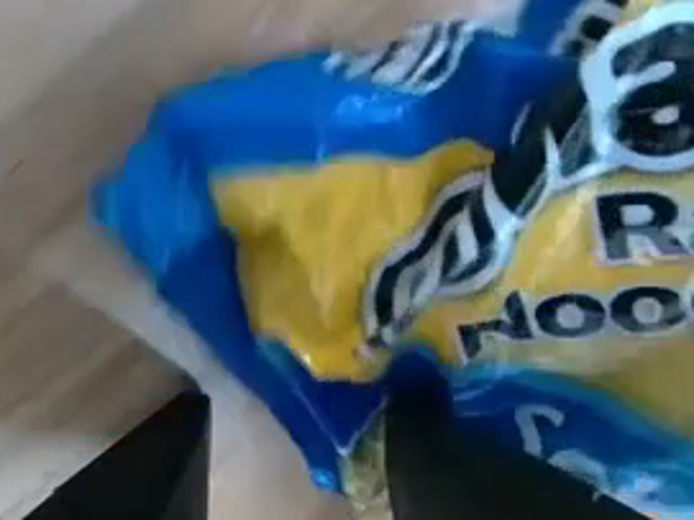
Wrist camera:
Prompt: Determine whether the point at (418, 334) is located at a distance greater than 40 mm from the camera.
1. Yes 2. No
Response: 1.

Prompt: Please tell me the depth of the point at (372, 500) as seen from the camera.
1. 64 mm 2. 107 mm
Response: 2.

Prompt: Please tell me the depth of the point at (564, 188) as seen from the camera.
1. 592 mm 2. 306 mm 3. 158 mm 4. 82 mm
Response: 4.

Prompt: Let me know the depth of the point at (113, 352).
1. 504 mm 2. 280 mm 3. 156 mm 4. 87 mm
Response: 4.

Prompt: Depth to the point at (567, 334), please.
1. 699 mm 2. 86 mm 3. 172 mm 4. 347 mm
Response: 2.

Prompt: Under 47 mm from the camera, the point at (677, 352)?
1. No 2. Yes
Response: 1.

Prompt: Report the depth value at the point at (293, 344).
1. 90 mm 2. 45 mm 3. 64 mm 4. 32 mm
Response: 1.

